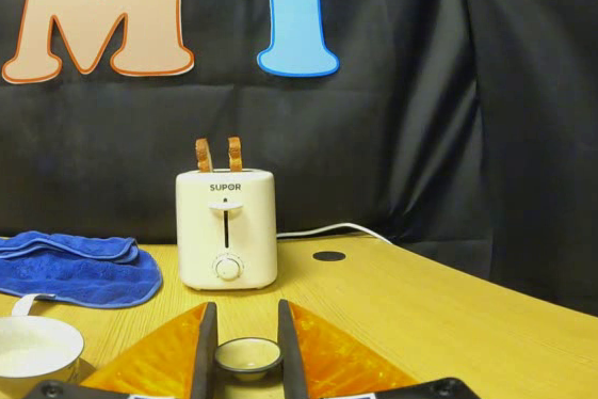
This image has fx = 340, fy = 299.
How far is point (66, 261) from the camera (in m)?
0.459
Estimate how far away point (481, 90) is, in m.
0.635
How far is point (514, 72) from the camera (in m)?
0.547
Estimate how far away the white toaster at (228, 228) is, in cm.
46.6
